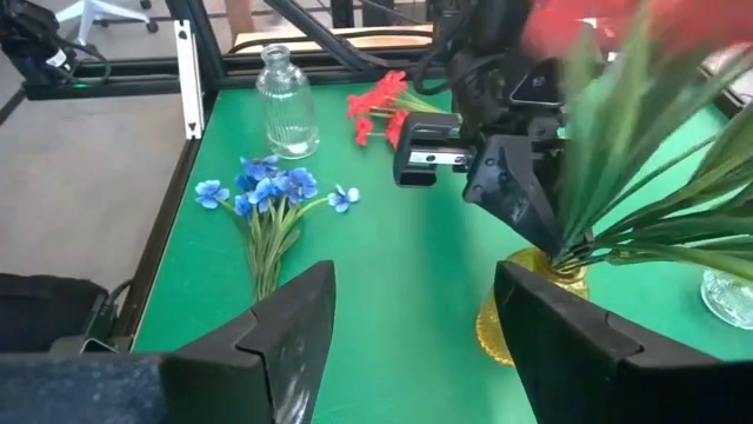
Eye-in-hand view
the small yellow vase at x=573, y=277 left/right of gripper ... right
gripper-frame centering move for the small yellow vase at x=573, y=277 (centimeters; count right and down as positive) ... (11.0, 6.6)
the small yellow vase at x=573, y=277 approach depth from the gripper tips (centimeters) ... 11.5
